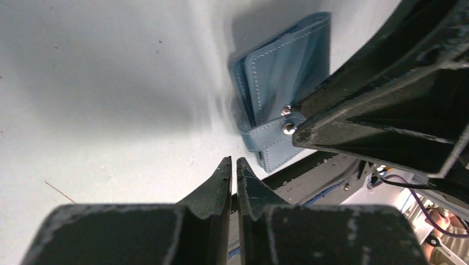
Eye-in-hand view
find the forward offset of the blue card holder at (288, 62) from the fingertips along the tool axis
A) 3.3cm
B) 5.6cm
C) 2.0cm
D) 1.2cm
B) 5.6cm
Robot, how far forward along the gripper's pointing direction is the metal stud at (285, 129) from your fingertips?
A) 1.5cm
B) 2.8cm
B) 2.8cm
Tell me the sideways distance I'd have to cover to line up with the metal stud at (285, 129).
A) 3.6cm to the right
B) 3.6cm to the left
A) 3.6cm to the right
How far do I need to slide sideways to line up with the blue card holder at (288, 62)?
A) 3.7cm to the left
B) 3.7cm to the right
B) 3.7cm to the right
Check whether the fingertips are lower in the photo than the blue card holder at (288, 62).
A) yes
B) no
A) yes
